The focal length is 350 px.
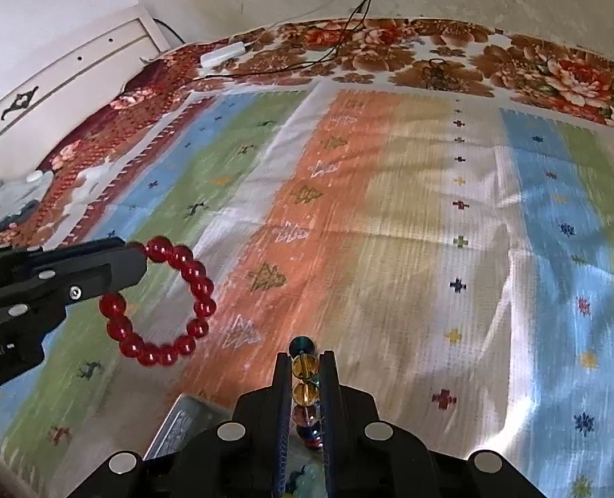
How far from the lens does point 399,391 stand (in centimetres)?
25.8

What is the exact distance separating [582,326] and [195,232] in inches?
17.68

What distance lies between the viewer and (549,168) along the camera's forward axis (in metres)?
0.42

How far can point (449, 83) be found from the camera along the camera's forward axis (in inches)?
25.60

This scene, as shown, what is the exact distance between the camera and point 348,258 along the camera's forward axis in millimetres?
363

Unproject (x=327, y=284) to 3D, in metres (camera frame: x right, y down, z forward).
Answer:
(0.020, 0.035, 0.346)

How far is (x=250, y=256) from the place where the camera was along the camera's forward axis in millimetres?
387

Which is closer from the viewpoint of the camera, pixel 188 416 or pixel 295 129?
pixel 188 416

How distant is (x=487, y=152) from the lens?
18.20 inches

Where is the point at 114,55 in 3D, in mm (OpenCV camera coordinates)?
(-653, -684, 942)

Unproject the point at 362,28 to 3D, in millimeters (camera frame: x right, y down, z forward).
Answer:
(153, -630, 845)

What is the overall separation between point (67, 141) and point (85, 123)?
0.09 meters

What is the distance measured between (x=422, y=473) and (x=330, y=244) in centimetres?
32.7

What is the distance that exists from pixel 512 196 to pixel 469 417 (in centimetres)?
29.1

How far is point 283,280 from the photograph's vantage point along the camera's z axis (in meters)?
0.36

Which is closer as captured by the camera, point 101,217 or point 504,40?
point 101,217

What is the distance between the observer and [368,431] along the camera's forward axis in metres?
0.07

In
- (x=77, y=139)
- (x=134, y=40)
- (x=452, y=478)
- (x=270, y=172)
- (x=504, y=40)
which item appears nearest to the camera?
(x=452, y=478)

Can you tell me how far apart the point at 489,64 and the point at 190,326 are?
85.2cm

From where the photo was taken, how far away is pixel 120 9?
3.028 ft

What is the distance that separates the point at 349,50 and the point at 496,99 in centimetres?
39.9

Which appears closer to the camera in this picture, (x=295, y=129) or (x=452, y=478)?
(x=452, y=478)

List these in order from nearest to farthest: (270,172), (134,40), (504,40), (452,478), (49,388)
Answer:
1. (452,478)
2. (49,388)
3. (270,172)
4. (504,40)
5. (134,40)
